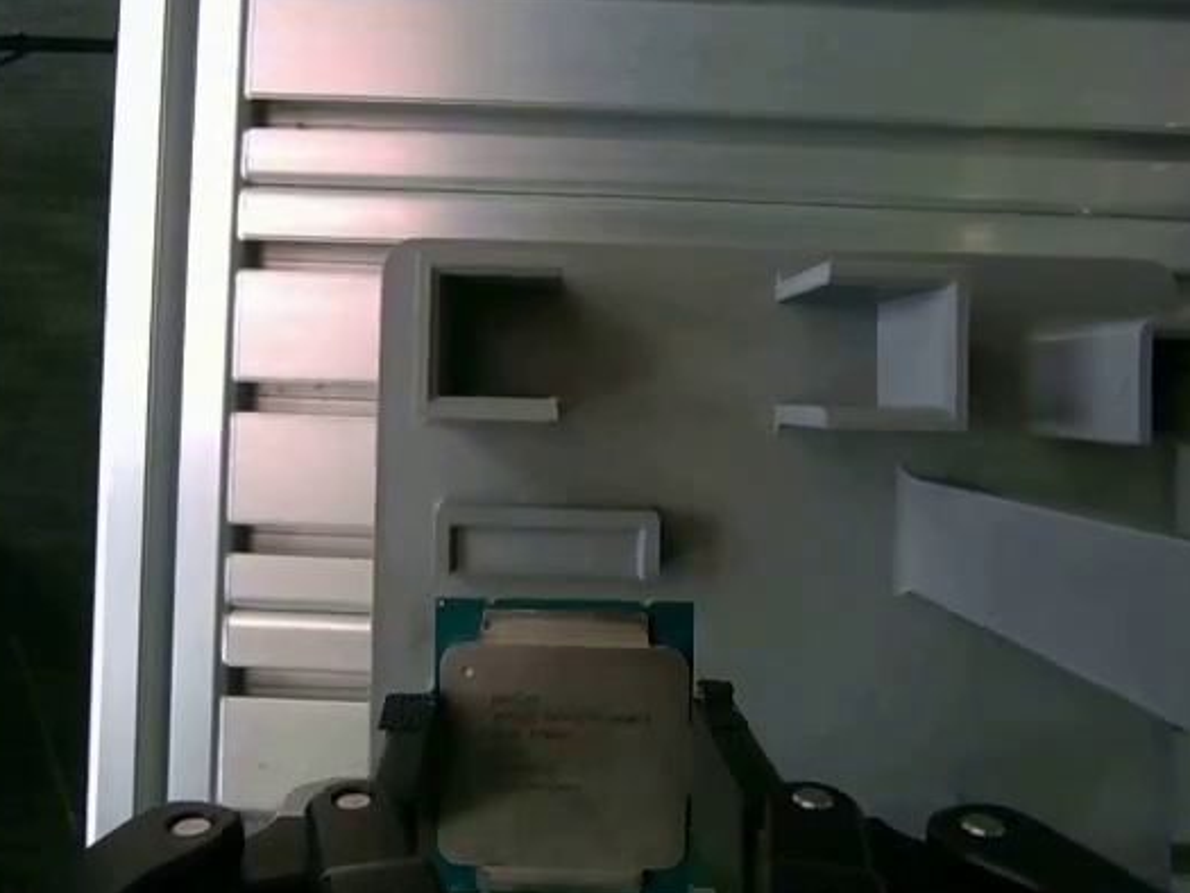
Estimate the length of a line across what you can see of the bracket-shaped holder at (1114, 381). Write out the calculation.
True size ≈ 2.9 cm
Edges: (1129, 319), (1141, 443)
Size in pixels = √((1141 − 1129)² + (443 − 319)²) = 125 px
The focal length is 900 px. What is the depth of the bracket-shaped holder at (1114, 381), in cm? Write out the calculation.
Distance = focal length × true size / size in pixels = 900 × 2.9 / 125 = 20.9 cm
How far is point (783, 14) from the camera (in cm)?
25.2
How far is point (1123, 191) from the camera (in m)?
0.250
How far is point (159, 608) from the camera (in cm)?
25.4
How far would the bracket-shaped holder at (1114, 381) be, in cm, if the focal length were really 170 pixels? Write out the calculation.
Distance = focal length × true size / size in pixels = 170 × 2.9 / 125 = 3.9 cm
